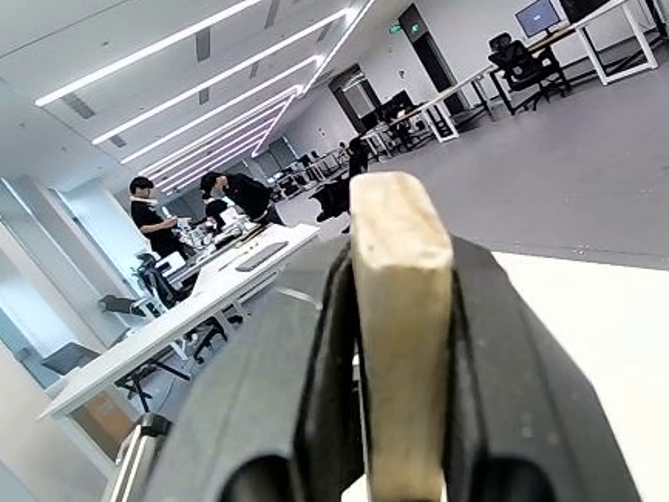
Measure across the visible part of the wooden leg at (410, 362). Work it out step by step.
Real size ≈ 6.0 cm
Endpoints: (396, 172), (421, 500)
Size in the image = √((421 - 396)² + (500 - 172)²) = 329 px
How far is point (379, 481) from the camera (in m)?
0.083
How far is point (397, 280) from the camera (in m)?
0.068
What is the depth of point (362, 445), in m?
0.097
